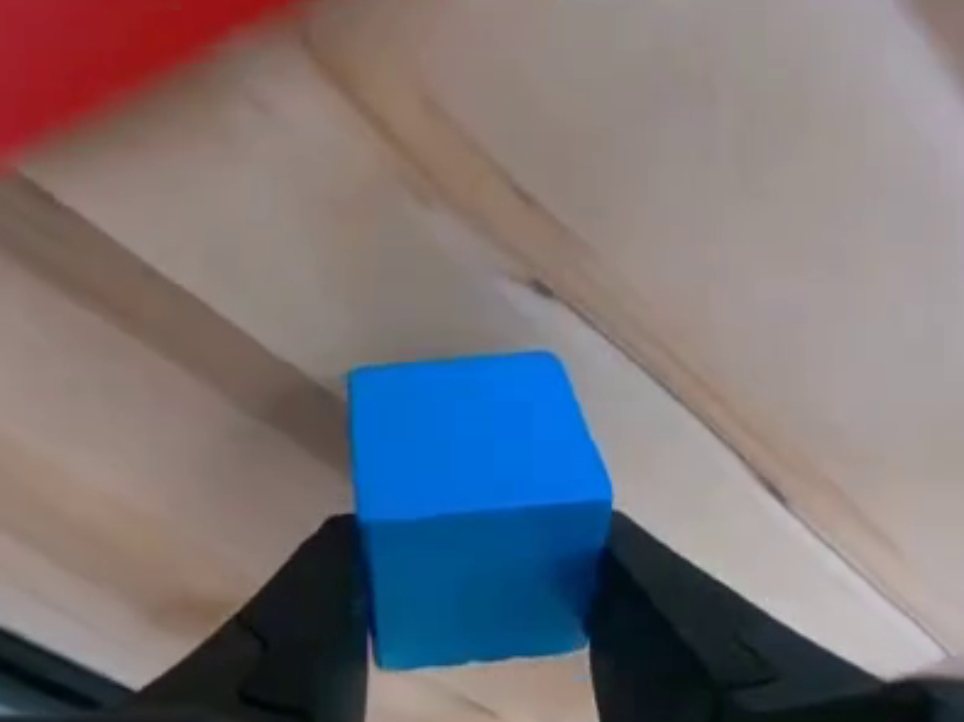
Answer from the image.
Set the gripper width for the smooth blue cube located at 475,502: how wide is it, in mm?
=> ~28mm
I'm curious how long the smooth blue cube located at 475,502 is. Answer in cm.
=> ~4.1cm
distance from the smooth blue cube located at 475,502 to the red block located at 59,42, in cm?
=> ~6.7cm
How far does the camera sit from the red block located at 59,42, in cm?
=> ~8.4cm
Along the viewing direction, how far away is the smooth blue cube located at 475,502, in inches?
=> ~3.5in
